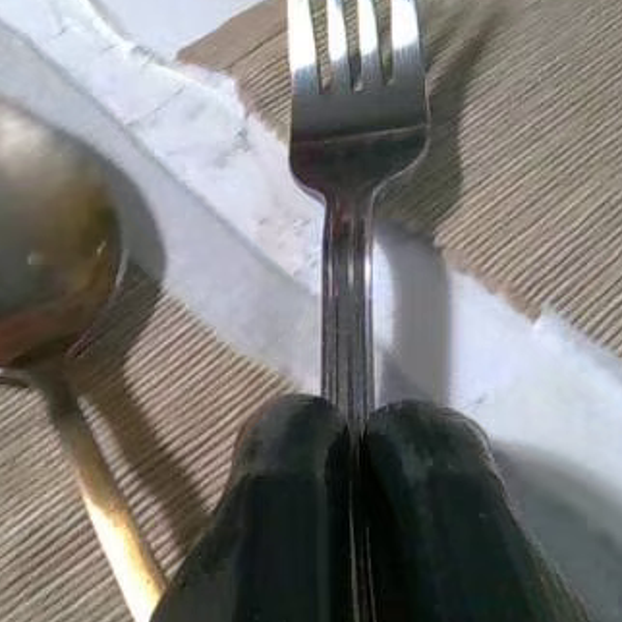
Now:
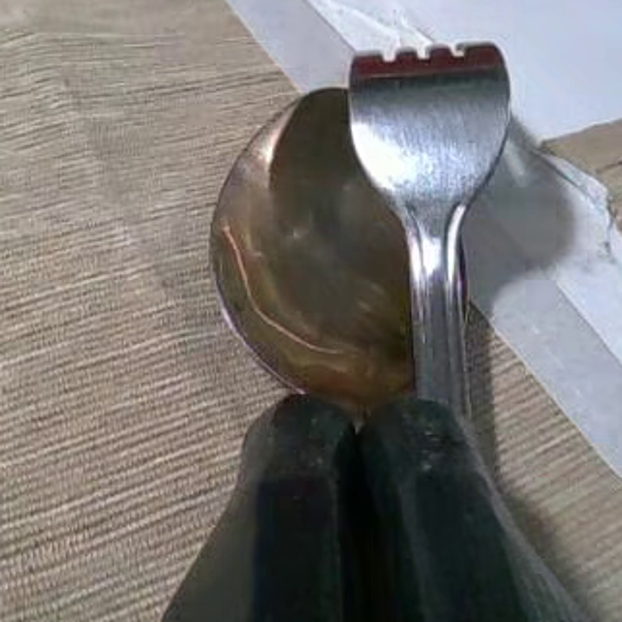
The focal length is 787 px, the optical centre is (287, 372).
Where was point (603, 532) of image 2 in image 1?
[222, 402]
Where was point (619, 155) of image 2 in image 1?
[253, 42]
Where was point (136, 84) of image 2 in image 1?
out of view
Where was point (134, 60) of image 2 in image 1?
out of view
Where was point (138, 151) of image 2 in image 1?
out of view
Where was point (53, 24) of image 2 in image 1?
out of view
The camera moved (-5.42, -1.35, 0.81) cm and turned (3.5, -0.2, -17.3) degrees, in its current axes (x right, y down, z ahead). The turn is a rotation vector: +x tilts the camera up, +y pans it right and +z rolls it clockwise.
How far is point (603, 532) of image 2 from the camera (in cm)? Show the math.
In image 1: (222, 402)
Lens distortion: small
Without the rotation = (222, 402) rotated by (-3.5, 0.2, 17.3) degrees = (211, 429)
Parallax in x = 211 - 603 = -392 px
Pixels from centre = 211 - 287 = -76 px
Depth = (focal length * move right - pixels from centre * move ahead) / parallax = (787 * (-5.42) - (-76) * 0.81) / (-392) = (-4265.54 - (-61.56)) / (-392) = -4203.98 / (-392) = 10.7 cm
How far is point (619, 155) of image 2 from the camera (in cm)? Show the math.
In image 1: (253, 42)
Lens distortion: small
Without the rotation = (253, 42) rotated by (-3.5, 0.2, 17.3) degrees = (347, 102)
Parallax in x = 347 - 619 = -272 px
Pixels from centre = 347 - 287 = 60 px
Depth = (focal length * move right - pixels from centre * move ahead) / parallax = (787 * (-5.42) - 60 * 0.81) / (-272) = (-4265.54 - 48.6) / (-272) = -4314.14 / (-272) = 15.9 cm
